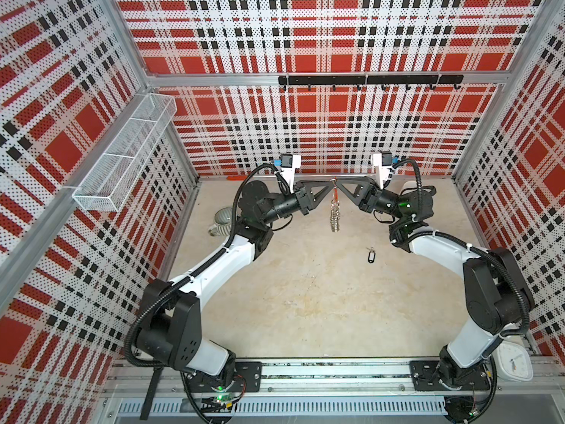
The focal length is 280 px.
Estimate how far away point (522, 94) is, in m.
0.899
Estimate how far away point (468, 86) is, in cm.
96.3
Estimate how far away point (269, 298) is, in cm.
90.0
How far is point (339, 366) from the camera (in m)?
0.776
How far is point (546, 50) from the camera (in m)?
0.806
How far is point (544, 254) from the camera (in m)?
0.807
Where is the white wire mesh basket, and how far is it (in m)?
(129, 150), 0.790 m
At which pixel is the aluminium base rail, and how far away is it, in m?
(514, 376), 0.720 m
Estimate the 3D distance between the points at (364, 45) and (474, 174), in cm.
70.7
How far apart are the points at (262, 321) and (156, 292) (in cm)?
47.1
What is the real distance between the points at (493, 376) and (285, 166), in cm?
74.3
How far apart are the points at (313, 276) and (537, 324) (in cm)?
69.5
